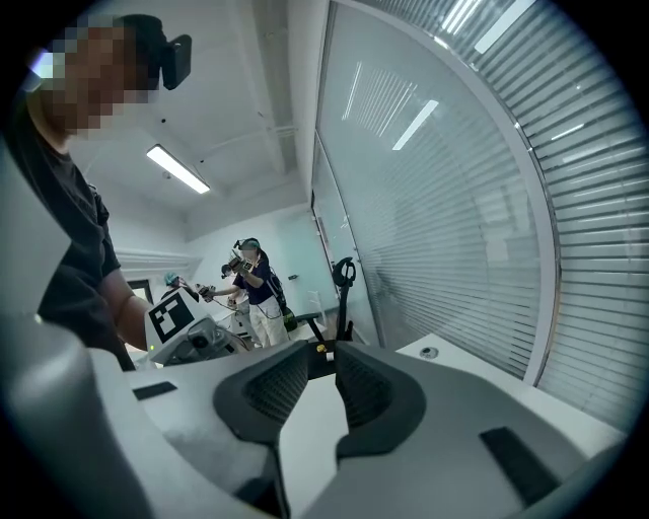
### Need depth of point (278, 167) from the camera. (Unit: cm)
280.2 cm

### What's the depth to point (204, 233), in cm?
289.8 cm

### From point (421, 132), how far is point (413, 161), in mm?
96 mm

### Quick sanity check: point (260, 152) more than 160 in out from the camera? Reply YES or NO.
NO

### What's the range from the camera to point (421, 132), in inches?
12.4 in

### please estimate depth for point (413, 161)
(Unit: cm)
39.7 cm

